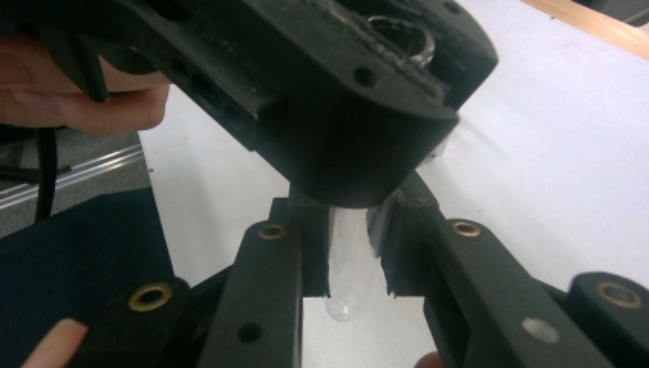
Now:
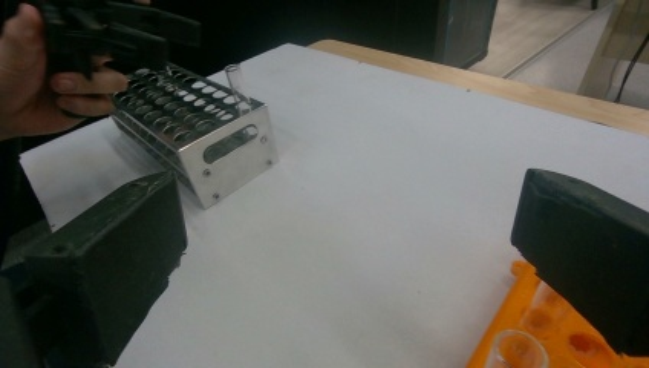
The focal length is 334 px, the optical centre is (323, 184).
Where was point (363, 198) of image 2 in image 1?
[576, 257]
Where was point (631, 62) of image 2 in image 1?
out of view
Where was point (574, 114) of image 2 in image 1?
out of view
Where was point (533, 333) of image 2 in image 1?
out of view
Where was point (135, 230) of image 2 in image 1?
on the gripper
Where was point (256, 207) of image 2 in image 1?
hidden
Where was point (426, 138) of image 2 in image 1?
out of view
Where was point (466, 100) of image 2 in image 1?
out of view
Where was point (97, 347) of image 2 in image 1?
on the gripper
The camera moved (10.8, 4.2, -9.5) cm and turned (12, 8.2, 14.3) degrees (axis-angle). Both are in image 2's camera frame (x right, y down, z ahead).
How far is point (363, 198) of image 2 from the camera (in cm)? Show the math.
In image 1: (576, 257)
Lens distortion: small
Corrected for the turn = (576, 257) rotated by (-12, -8.2, -14.3) degrees = (535, 265)
Disparity in x = 535 − 363 = 172 px
Pixels from centre = 535 − 323 = 212 px
Depth = (focal length × move right − pixels from centre × move ahead) / disparity = (334 × 10.8 − 212 × (-9.5)) / 172 = (3607.2 − (-2014)) / 172 = 5621.2 / 172 = 32.7 cm
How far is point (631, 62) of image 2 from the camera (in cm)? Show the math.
In image 1: out of view, so can't triangulate
Estimated depth ≈ 115.8 cm
